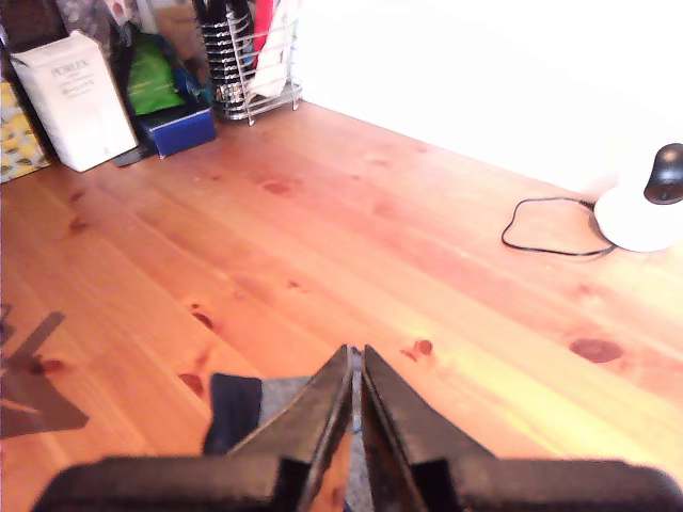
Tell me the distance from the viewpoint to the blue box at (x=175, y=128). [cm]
71

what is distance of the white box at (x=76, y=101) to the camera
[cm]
65

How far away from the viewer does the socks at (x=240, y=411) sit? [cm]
34

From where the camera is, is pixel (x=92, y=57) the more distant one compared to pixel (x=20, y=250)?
yes

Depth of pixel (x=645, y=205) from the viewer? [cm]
47

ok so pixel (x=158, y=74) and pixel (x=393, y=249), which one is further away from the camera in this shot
pixel (x=158, y=74)

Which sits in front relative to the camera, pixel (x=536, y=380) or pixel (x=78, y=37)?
pixel (x=536, y=380)

